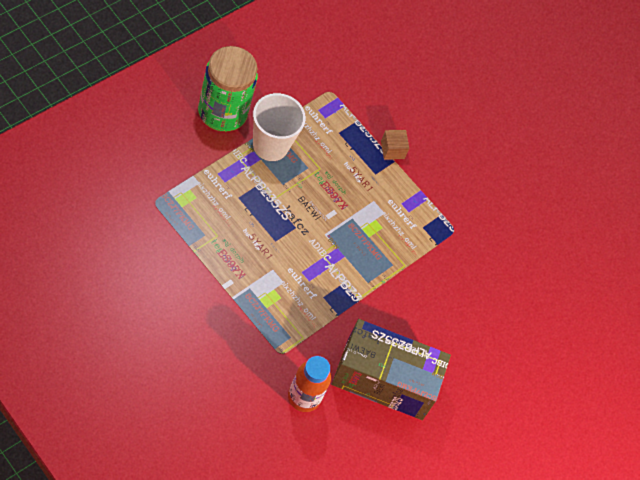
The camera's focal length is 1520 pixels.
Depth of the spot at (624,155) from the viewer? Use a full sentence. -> The distance from the camera to the spot at (624,155) is 7.2 feet.
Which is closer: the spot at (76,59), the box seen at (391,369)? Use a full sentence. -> Looking at the spot at (76,59) and the box seen at (391,369), the camera sits closer to the box seen at (391,369).
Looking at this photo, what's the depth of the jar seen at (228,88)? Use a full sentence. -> The distance from the camera to the jar seen at (228,88) is 6.5 feet.
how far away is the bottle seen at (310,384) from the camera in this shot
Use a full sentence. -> The bottle seen at (310,384) appears at a camera distance of 6.1 feet.
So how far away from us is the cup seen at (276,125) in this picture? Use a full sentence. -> In this image, the depth of the cup seen at (276,125) is roughly 6.8 feet.
